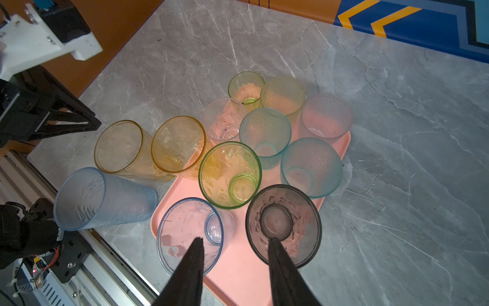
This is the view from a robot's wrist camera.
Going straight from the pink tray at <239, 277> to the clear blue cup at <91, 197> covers 283 mm.
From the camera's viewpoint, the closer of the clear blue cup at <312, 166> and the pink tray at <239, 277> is the clear blue cup.
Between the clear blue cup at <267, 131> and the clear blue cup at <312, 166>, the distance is 78 mm.
